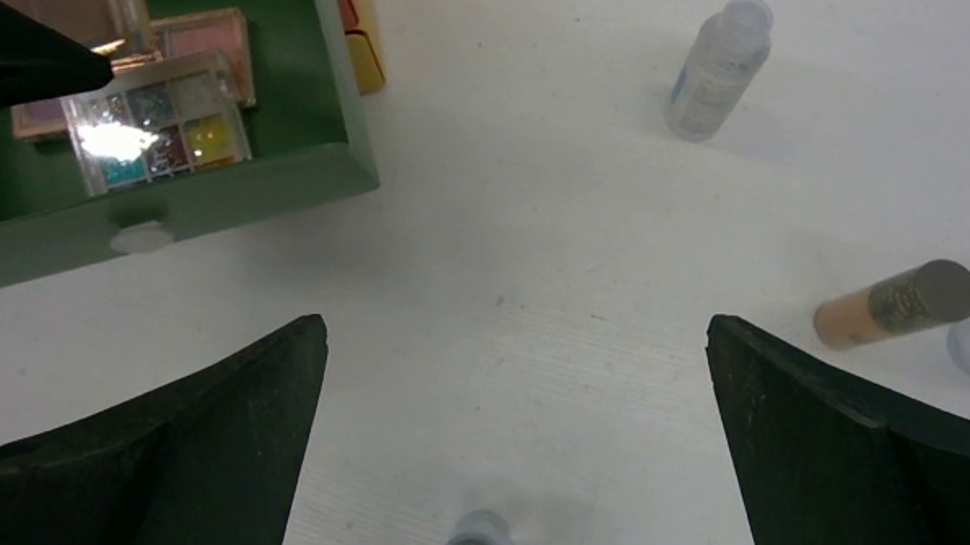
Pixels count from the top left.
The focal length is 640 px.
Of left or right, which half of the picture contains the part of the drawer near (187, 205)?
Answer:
left
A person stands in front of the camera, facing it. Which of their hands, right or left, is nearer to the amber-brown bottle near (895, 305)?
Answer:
left
